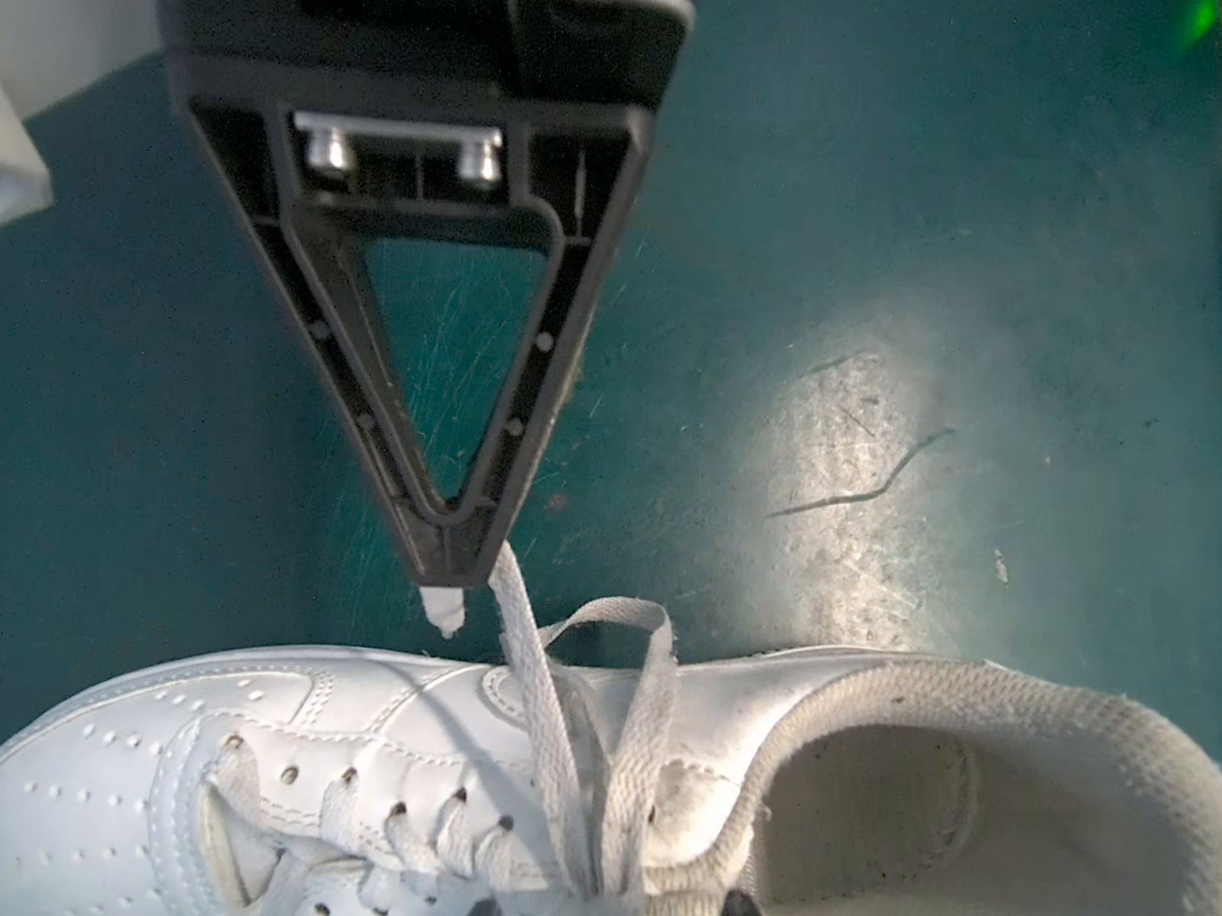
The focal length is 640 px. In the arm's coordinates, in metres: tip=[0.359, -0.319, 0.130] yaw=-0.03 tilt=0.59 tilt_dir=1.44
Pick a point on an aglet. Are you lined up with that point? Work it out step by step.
Aglet: pixel (441, 609)
Going straight down, the gripper lands at: (594, 844)
Offset right in the image ≈ -0.031 m
Offset up in the image ≈ 0.041 m
Image right, in the arm's axes = (cos(yaw), sin(yaw)) = (cos(-0.03), sin(-0.03)) = (1.000, -0.030)
Image up, in the arm's axes = (-sin(yaw), cos(yaw)) = (0.030, 1.000)
Move = offset right × image right + offset up × image up = -0.031 × (1.000, -0.030) + 0.041 × (0.030, 1.000) = (-0.030, 0.042) m
Target = tip + move = (0.359, -0.319) + (-0.030, 0.042) = (0.329, -0.277) m
Distance to move = √((-0.030)² + 0.042²) = 0.052 m
Lined up (within 0.02 m)? 0.052 ≥ 0.02, so no
